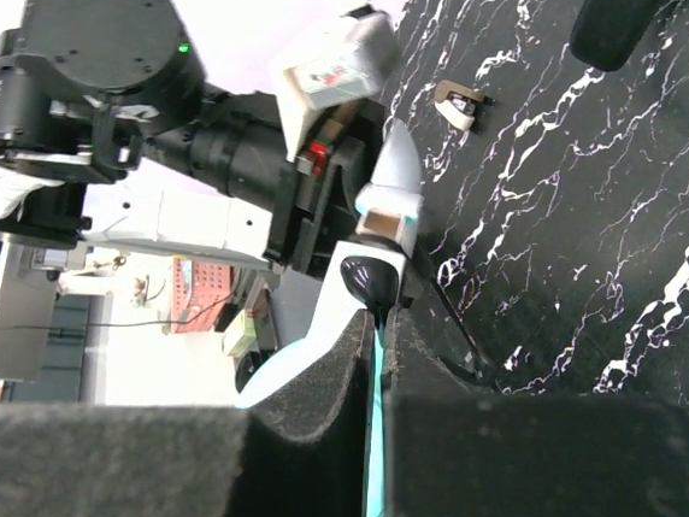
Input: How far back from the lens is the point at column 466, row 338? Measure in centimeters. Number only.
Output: 51.3
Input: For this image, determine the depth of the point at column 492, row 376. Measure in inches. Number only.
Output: 18.7
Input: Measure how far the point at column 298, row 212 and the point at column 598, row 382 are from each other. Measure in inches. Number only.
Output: 10.2
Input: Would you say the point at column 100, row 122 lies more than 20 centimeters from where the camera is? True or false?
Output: true
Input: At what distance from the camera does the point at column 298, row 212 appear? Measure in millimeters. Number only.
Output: 298
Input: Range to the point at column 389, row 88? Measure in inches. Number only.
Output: 29.0
